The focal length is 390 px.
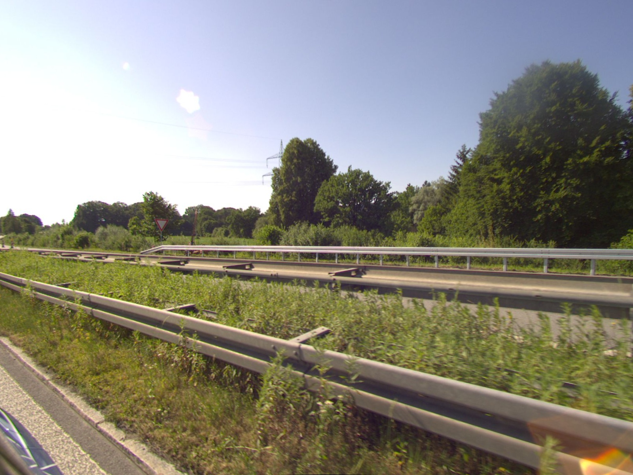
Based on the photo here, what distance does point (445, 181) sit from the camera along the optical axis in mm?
57756

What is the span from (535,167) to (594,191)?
521 cm

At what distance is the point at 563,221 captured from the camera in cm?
3388

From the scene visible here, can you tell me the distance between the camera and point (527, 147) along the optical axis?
1418 inches

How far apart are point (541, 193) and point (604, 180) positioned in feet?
15.8

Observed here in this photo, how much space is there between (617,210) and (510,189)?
337 inches

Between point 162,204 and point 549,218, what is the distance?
39.1m

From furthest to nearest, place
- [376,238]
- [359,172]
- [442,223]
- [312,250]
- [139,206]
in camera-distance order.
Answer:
[359,172], [442,223], [139,206], [376,238], [312,250]

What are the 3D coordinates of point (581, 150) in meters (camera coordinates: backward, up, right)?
(-34.83, 7.65, 23.93)

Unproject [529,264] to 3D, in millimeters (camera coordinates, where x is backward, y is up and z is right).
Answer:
(-16264, -1109, 8941)

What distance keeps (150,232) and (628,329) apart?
45850mm

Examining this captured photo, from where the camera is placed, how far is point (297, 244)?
24.4 metres

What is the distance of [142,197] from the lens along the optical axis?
43.2m

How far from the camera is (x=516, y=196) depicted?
35793 millimetres

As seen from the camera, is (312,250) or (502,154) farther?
(502,154)

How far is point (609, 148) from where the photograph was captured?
33.2 m

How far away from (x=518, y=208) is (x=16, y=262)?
36637mm

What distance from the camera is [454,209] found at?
54.3 meters

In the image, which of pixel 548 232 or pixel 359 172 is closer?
pixel 548 232

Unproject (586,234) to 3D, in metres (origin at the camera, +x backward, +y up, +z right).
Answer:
(-38.55, 0.34, 27.00)

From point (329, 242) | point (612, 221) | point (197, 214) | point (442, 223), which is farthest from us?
point (442, 223)

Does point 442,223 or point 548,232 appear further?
point 442,223

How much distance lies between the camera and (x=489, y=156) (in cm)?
3754
